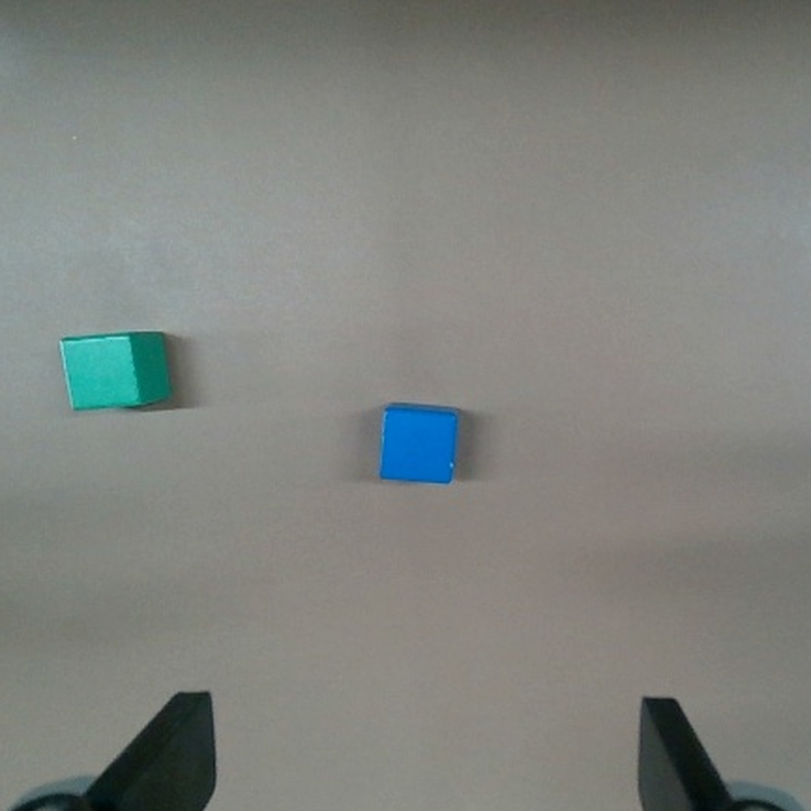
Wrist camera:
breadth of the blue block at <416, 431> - 50 mm
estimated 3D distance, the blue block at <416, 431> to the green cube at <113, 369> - 211 mm
